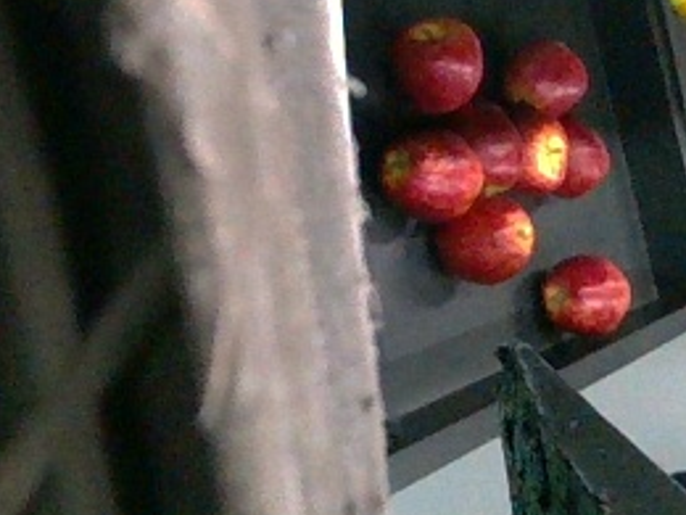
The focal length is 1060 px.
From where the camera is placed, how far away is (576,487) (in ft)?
0.28

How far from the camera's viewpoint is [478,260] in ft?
2.65

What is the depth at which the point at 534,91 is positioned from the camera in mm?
901

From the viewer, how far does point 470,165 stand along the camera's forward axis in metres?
0.79

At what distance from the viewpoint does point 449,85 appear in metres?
0.80

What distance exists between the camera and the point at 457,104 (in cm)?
81.8

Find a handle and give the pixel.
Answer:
(32,157)

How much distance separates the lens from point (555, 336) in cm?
90.1

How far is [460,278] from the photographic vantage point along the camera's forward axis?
2.726ft
